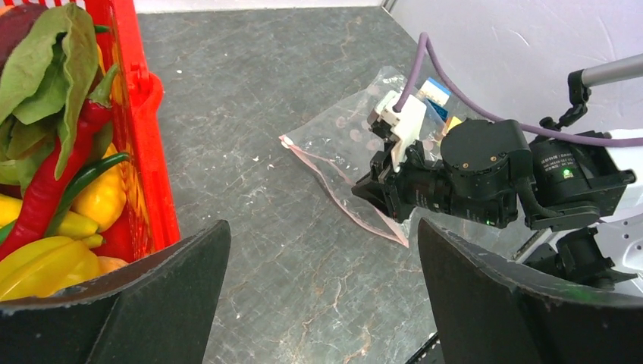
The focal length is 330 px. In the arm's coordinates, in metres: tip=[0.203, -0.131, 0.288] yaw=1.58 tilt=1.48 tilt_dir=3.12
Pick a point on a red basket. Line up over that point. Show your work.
Red basket: pixel (135, 136)
Going straight down, the gripper lands at: (240, 330)
Offset right in the image ≈ -0.100 m
Offset up in the image ≈ 0.062 m
Image right, in the arm's axes = (cos(yaw), sin(yaw)) = (cos(1.58), sin(1.58)) = (-0.009, 1.000)
Image up, in the arm's axes = (-sin(yaw), cos(yaw)) = (-1.000, -0.009)
Move = offset right × image right + offset up × image up = -0.100 × (-0.009, 1.000) + 0.062 × (-1.000, -0.009) = (-0.061, -0.101) m
Target = tip + move = (0.203, -0.131) + (-0.061, -0.101) = (0.142, -0.232) m
Distance to move = √((-0.061)² + (-0.101)²) = 0.118 m
Already lined up (within 0.02 m)? 0.118 ≥ 0.02, so no
